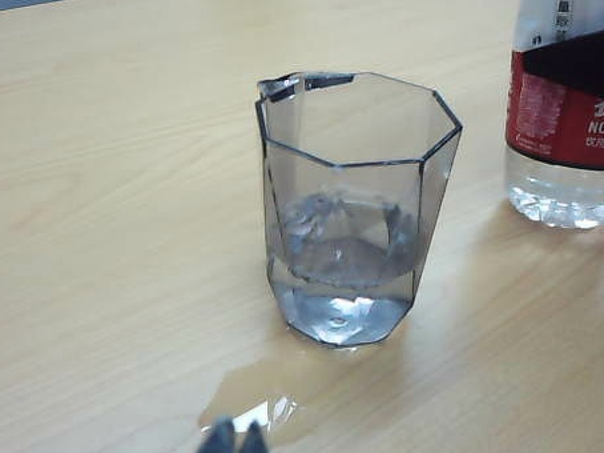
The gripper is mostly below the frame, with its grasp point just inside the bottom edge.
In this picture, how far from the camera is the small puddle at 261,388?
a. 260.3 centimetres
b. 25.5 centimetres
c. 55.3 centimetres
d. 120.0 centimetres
b
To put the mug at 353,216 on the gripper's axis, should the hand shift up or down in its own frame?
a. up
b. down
b
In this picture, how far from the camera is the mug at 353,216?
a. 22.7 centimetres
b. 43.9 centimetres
a
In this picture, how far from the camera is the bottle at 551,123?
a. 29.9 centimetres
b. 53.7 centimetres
a
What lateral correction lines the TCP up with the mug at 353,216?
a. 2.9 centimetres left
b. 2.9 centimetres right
b
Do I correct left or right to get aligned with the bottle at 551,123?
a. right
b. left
a
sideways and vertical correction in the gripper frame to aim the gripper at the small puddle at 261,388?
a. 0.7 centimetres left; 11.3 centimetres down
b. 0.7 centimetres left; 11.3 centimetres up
a
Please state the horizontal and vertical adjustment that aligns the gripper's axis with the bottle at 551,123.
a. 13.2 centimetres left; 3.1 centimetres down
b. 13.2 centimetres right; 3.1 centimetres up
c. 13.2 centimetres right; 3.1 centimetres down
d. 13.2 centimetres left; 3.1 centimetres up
c
